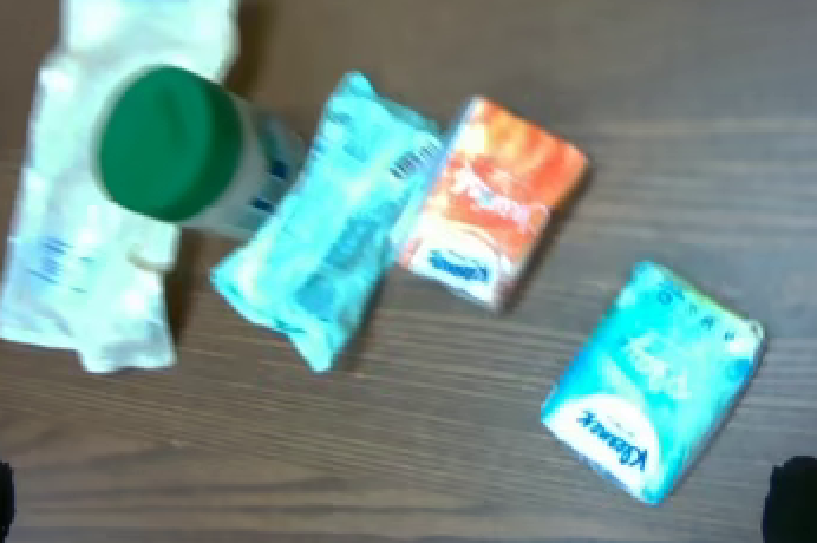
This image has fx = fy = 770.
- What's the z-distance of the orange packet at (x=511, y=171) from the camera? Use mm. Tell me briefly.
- Depth: 304 millimetres.
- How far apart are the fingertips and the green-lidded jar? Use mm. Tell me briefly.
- roughly 243 millimetres
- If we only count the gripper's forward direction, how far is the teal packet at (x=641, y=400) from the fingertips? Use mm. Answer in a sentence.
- I'd say 152 millimetres.
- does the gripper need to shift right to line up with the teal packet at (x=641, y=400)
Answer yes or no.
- yes
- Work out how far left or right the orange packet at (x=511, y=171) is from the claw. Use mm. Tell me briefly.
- Looks like 42 millimetres right.
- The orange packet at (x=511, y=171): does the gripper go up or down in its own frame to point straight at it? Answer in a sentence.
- You'd move down.
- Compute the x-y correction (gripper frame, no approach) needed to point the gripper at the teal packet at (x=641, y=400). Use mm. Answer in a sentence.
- Go 85 millimetres right and 105 millimetres down.
